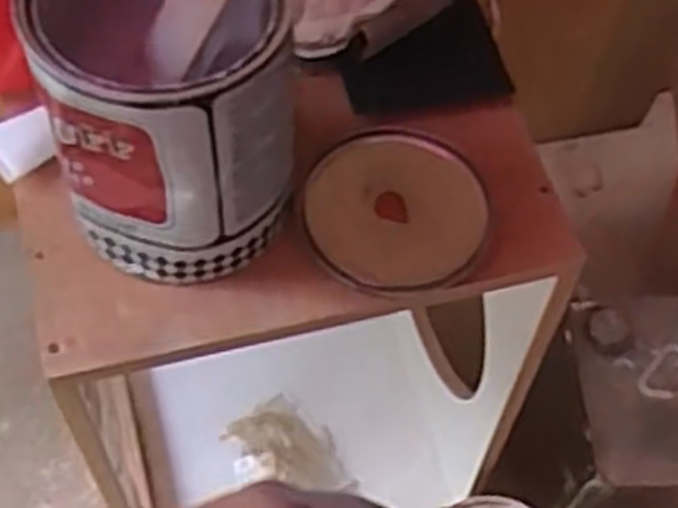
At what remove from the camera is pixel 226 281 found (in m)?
0.779

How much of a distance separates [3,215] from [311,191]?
0.469 m

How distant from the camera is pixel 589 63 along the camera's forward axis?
1352 millimetres

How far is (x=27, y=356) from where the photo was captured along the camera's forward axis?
150.2 cm

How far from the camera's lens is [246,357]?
1.291m

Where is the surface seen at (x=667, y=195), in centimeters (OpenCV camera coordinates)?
(48.5, -8.5, 150.1)

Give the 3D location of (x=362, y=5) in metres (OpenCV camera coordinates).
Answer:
(0.021, -0.206, 0.874)

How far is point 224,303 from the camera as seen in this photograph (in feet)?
2.517

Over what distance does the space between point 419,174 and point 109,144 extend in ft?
0.857

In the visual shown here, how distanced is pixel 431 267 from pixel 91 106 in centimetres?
27.7

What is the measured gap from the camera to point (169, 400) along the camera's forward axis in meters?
1.296

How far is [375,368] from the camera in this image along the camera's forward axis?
50.11 inches

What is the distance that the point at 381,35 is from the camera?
86.6 cm

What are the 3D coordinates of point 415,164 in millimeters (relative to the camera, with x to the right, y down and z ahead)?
(62, -70, 829)

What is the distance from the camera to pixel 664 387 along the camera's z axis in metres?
1.113
